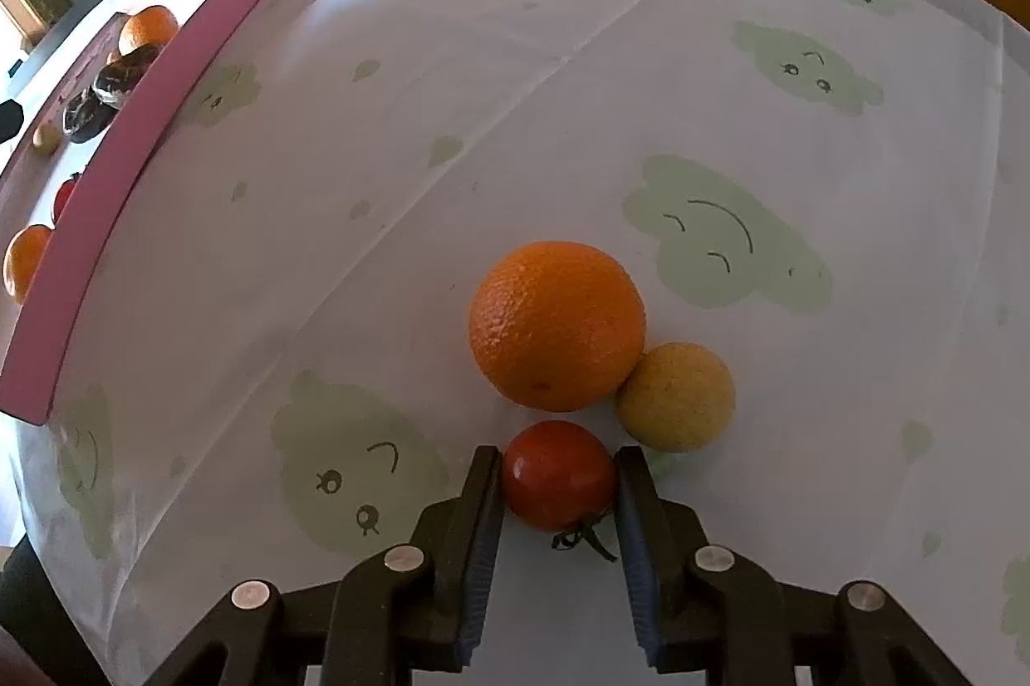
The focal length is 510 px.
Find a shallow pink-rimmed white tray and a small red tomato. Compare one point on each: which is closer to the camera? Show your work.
Shallow pink-rimmed white tray: pixel (215, 17), depth ≈ 19.5 cm
Small red tomato: pixel (561, 478), depth ≈ 10.5 cm
Comparison: 10.5 < 19.5
Answer: small red tomato
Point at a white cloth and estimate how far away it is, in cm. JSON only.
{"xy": [985, 414], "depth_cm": 11.7}
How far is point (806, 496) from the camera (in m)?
0.117
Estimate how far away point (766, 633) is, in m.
0.058
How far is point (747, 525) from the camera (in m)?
0.115
